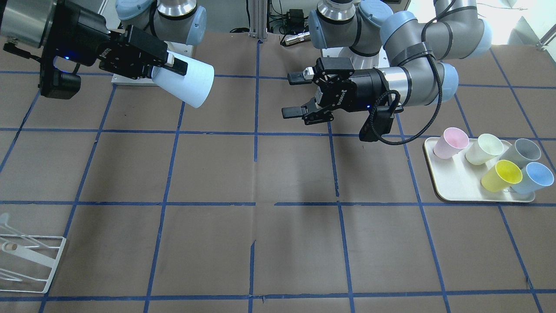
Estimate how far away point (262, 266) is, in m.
0.77
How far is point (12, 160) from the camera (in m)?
0.88
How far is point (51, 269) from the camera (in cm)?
73.8
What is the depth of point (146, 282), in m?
0.74
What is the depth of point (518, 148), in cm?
91.4
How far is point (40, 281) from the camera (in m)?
0.72
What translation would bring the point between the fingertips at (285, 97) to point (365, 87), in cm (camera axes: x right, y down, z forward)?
13.7, -1.4, -1.3
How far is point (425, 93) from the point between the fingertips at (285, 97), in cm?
25.2
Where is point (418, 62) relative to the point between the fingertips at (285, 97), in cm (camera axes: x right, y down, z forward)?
24.4, -6.8, 2.1
